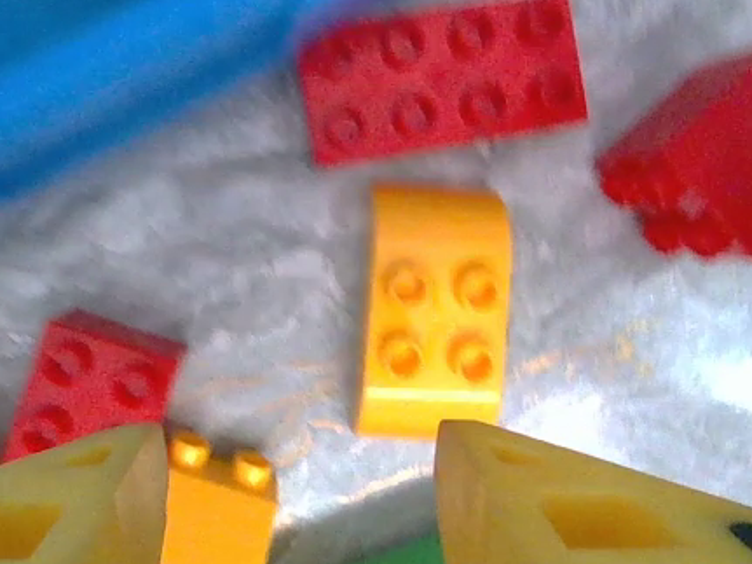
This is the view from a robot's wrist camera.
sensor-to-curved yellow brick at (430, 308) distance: 155 millimetres
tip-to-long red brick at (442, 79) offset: right 33 millimetres / up 30 millimetres / forward 84 millimetres
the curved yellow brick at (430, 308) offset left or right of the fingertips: right 30 millimetres
